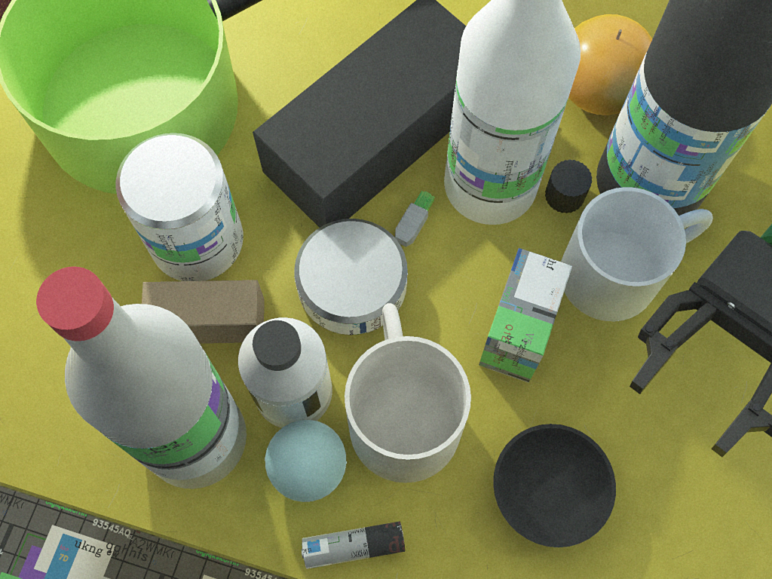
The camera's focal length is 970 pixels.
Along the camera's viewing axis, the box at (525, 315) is 671 millimetres out.
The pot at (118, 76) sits 818 millimetres from the camera.
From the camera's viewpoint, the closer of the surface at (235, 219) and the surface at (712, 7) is the surface at (712, 7).
